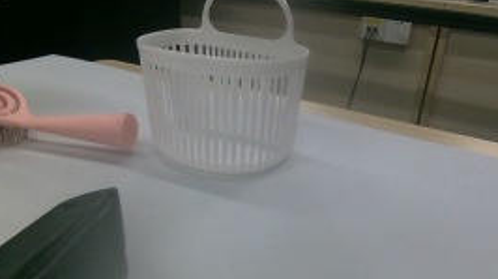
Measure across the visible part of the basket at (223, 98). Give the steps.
Actual size ≈ 12.7 cm
Opposite edges: (146, 91), (305, 66)
Apparent size = √((305 − 146)² + (91 − 66)²) = 161 px
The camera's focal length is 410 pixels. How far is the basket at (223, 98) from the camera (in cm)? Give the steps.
Depth = focal length × actual size ÷ apparent size = 410 × 12.7 ÷ 161 = 32.3 cm
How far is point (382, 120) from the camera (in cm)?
53.3
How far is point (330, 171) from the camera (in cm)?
34.7
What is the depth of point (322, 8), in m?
1.460
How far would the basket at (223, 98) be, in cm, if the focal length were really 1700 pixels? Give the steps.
Depth = focal length × actual size ÷ apparent size = 1700 × 12.7 ÷ 161 = 134.1 cm
